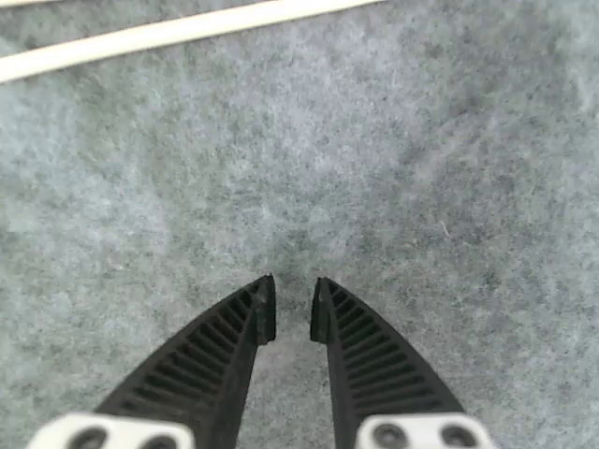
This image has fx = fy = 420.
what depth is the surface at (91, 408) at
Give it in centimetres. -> 13.0
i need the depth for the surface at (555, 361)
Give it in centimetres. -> 14.9
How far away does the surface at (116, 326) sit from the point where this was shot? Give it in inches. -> 5.0
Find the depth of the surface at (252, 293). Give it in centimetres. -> 11.8
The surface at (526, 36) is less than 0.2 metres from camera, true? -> Yep
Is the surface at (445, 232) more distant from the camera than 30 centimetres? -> Nope
